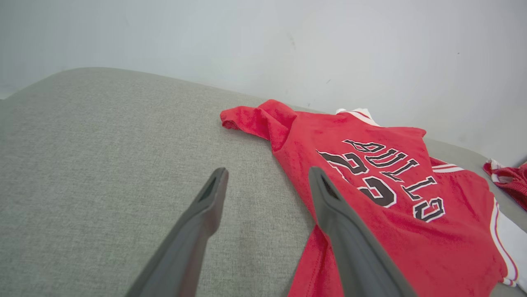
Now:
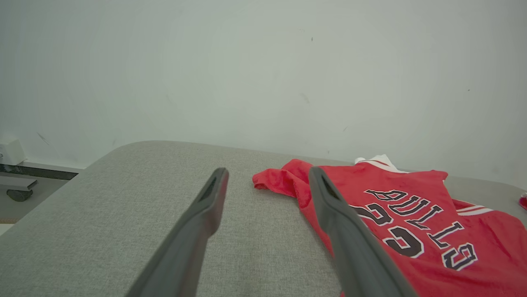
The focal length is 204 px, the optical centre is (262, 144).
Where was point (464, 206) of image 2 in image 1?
[438, 163]
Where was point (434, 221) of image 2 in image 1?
[409, 174]
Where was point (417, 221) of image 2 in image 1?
[392, 173]
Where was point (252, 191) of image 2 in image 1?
[219, 129]
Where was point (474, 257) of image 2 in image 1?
[442, 211]
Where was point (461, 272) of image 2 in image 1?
[430, 224]
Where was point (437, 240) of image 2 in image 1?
[410, 192]
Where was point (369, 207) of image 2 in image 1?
[346, 156]
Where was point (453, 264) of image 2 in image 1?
[423, 216]
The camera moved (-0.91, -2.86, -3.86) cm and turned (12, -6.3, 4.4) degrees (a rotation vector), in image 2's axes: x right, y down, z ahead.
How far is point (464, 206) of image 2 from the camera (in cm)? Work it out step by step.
Same point in image 1: (438, 163)
Lens distortion: too large to triangulate
Depth ≈ 30.0 cm
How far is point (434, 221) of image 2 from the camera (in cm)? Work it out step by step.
Same point in image 1: (409, 174)
Lens distortion: too large to triangulate
Depth ≈ 26.2 cm
